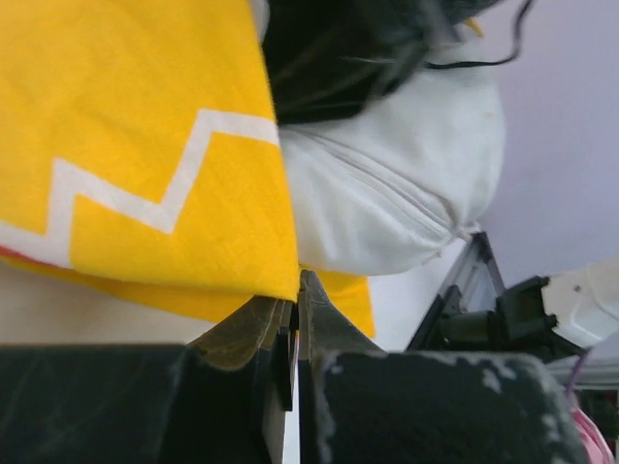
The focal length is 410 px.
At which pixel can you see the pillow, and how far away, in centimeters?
(390, 197), 22.8 centimeters

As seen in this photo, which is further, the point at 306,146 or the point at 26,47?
the point at 306,146

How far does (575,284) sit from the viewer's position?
1.287ft

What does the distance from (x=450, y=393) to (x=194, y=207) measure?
9.8 cm

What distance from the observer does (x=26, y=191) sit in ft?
0.365

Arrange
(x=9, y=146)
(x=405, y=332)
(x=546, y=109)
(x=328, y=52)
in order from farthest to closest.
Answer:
(x=546, y=109) > (x=405, y=332) > (x=328, y=52) > (x=9, y=146)

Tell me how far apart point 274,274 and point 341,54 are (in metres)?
0.100

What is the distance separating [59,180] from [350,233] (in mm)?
147

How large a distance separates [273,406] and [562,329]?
41.8 centimetres

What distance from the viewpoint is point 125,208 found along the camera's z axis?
115mm

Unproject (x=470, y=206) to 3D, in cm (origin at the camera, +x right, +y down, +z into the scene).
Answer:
(10.6, -1.7, 26.3)

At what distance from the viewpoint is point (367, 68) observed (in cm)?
16.7

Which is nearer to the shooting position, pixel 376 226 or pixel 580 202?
pixel 376 226

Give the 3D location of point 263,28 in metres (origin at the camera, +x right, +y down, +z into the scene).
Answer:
(-0.020, -0.090, 0.177)

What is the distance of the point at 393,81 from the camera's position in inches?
7.63

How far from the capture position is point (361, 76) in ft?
0.570

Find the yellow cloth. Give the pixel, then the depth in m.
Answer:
(132, 134), 0.119 m

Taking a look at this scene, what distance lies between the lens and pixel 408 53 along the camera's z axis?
16.1 centimetres

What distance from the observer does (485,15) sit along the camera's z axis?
61.8 cm
